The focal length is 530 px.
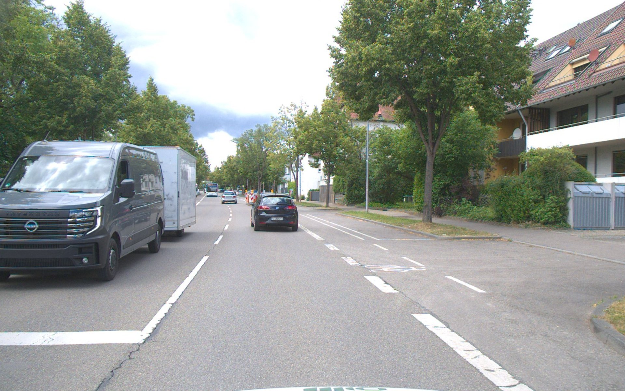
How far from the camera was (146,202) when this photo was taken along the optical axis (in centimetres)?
1124

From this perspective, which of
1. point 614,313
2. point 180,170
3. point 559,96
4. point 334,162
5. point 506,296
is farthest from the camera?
point 334,162

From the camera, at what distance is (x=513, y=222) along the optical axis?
2102 centimetres

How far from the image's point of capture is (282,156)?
2544 inches

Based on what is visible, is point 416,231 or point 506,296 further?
point 416,231

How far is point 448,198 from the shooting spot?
92.5 ft

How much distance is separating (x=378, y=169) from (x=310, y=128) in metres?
8.61

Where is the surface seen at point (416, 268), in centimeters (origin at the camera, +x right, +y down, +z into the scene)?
(203, 150, 1085)

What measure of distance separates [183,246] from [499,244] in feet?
31.0

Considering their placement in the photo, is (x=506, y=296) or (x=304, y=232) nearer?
(x=506, y=296)

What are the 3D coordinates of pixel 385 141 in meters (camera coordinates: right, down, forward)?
(3.98, -2.84, 30.95)

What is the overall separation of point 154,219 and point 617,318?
963 centimetres

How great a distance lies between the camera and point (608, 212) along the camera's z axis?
19.4m

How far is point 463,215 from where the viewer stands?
2635 centimetres

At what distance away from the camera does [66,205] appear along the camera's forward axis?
865 centimetres

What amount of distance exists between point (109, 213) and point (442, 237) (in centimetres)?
1144

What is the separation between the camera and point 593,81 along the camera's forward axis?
27.4 metres

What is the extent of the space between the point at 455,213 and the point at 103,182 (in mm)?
20065

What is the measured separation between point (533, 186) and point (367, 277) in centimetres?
1357

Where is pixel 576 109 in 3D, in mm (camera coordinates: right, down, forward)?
(16873, -5114, 34319)

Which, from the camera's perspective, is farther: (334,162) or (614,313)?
(334,162)

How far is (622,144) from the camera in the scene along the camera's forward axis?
27787 mm

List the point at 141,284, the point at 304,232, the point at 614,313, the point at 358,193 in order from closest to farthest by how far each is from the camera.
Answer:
the point at 614,313 → the point at 141,284 → the point at 304,232 → the point at 358,193
